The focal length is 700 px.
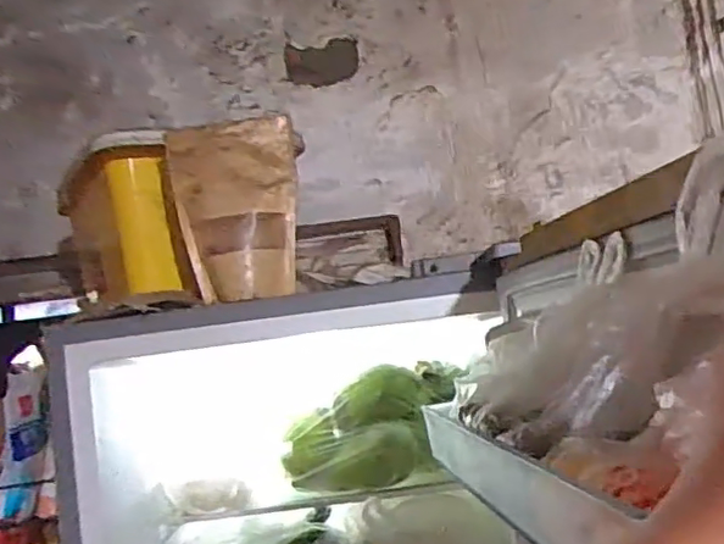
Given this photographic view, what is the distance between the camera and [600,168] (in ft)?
4.417

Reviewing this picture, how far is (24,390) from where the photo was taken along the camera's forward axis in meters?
0.910

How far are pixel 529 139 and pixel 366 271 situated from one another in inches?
19.91

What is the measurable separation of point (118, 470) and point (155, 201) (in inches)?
12.55

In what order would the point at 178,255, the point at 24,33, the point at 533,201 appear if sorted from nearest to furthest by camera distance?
the point at 178,255, the point at 533,201, the point at 24,33

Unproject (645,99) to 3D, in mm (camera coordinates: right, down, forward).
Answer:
(546, -333, 1357)

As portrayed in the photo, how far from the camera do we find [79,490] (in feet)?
2.448

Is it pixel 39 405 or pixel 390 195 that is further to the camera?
pixel 390 195

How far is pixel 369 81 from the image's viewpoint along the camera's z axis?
53.30 inches

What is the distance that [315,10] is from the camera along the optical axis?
1.359m

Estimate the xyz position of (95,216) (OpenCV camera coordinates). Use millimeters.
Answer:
(-373, -78, 987)

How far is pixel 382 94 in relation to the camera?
1352mm

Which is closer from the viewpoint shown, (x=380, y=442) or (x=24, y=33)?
(x=380, y=442)

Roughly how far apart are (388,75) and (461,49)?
0.487 feet

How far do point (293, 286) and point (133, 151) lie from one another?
0.258 m

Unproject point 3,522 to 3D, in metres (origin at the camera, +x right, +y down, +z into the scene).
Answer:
(-0.453, 0.316, 0.889)

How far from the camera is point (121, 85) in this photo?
1.371m

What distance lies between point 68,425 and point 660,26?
49.06 inches

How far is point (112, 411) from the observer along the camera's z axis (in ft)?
2.573

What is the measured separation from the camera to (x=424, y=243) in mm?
1310

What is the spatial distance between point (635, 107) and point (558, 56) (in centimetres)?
17.8

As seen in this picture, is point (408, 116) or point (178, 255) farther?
point (408, 116)

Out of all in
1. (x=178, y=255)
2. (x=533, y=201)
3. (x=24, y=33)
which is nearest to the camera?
(x=178, y=255)
